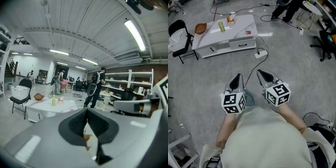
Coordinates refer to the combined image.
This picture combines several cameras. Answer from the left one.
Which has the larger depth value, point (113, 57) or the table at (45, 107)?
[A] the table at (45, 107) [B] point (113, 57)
B
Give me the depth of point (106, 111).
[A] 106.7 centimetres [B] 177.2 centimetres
B
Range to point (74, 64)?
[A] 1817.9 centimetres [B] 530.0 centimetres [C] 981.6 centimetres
B
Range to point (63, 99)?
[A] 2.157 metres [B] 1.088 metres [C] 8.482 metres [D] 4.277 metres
A
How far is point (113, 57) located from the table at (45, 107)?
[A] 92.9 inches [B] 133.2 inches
B
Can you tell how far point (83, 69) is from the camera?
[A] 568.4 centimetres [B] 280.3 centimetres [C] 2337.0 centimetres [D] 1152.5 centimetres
A
